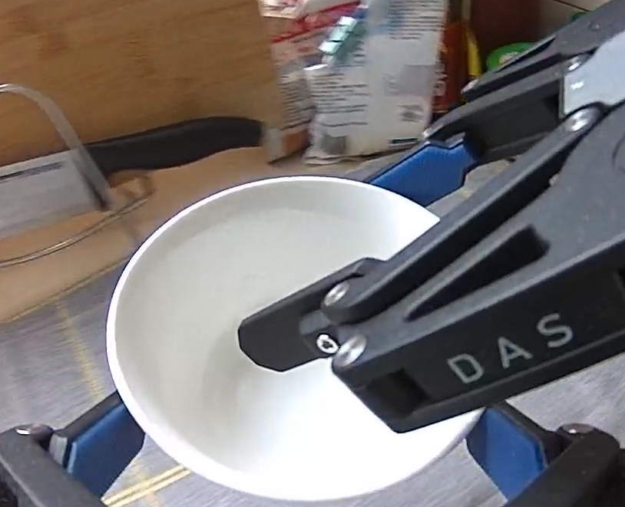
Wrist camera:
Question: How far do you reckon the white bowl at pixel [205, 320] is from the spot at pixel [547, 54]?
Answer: 5.4 inches.

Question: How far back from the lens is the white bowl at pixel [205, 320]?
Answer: 7.1 inches.

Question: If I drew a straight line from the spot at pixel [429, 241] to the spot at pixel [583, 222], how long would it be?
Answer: 1.3 inches.

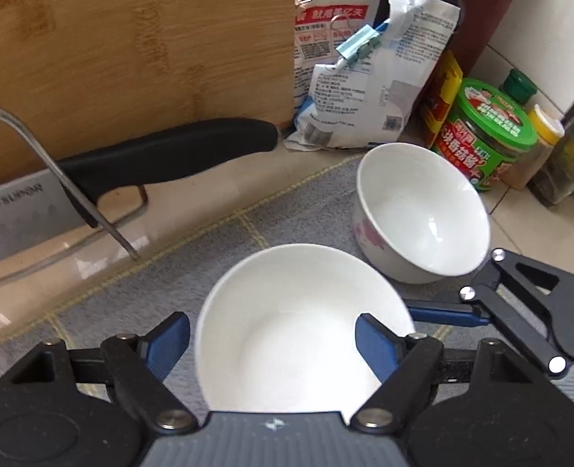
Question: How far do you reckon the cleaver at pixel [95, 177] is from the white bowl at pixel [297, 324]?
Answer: 4.9 inches.

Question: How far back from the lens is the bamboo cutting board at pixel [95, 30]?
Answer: 4.7 inches.

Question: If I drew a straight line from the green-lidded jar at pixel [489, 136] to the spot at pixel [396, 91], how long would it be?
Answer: 3.9 inches.

